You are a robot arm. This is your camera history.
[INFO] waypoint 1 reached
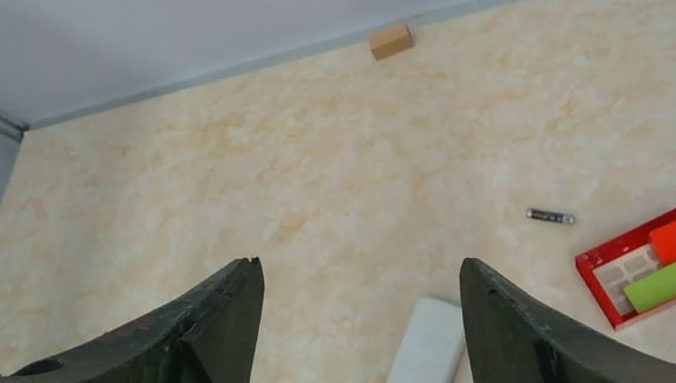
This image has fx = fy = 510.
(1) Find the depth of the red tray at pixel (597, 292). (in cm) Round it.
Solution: It's 41 cm away.
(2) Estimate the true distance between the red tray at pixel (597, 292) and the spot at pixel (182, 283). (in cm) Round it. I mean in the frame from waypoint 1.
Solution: Estimated: 47 cm.
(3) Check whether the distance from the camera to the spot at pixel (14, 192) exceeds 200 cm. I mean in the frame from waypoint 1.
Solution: no
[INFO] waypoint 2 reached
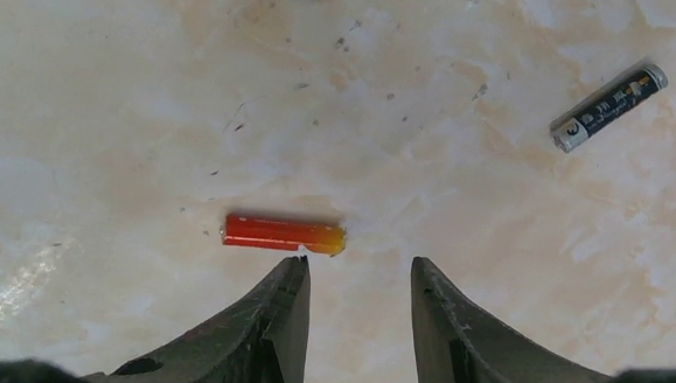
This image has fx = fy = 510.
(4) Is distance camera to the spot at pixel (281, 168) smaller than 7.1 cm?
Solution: no
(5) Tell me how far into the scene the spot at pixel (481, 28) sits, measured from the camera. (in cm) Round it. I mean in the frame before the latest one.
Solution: 59 cm.
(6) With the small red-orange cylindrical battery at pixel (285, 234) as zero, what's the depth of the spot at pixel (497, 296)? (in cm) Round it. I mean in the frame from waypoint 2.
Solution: About 5 cm further away.
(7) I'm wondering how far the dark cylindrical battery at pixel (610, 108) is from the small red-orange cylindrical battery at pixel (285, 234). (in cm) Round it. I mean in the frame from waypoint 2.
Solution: It comes to 12 cm.
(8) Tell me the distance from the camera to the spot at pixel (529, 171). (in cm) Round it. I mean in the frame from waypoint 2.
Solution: Close to 19 cm.
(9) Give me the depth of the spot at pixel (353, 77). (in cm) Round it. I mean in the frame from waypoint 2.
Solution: Looks like 16 cm.
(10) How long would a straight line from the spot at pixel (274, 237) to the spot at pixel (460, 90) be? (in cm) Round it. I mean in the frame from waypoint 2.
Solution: I'd say 8 cm.
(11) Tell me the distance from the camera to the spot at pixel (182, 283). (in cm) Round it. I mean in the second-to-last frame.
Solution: Roughly 63 cm.
